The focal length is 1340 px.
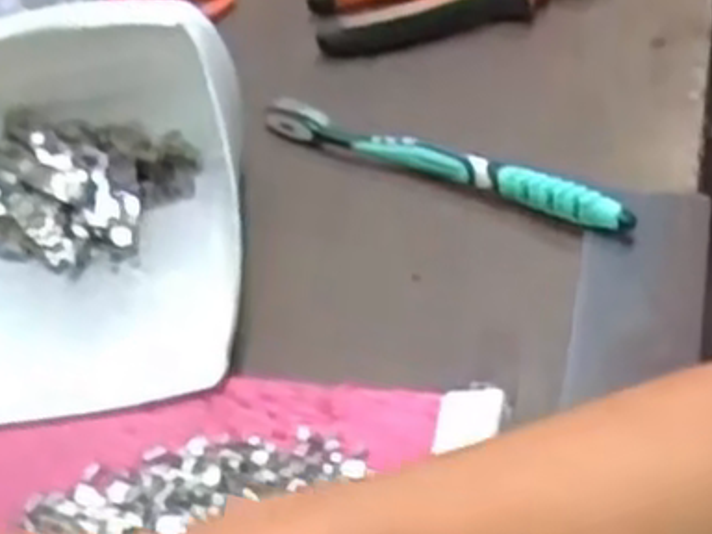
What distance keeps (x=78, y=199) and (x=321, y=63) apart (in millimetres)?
149

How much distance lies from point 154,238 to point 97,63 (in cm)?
8.3

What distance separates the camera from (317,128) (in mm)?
620

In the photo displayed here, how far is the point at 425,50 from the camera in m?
0.654

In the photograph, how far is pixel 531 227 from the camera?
1.863 feet

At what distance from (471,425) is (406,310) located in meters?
0.077

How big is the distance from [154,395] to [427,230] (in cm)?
14.0

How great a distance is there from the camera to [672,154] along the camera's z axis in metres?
0.596

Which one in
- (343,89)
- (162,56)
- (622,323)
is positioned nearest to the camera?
(622,323)

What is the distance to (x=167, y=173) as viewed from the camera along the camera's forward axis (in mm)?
604

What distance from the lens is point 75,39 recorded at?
570mm

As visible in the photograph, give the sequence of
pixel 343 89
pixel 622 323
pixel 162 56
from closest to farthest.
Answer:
pixel 622 323, pixel 162 56, pixel 343 89

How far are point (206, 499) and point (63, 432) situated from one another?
76 mm

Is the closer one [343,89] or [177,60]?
[177,60]

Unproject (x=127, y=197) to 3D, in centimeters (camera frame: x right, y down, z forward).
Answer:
(-10.0, -3.1, 58.5)

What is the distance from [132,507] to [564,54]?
1.004 ft

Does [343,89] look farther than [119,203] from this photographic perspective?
Yes

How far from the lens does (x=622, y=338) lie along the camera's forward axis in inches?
20.11

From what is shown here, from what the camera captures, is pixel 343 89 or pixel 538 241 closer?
pixel 538 241

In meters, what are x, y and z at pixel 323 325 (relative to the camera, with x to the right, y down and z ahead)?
(-0.013, 0.024, 0.553)

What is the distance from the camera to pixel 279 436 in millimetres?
491

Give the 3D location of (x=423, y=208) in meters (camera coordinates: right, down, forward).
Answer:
(0.030, -0.026, 0.587)

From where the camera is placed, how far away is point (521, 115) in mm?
616
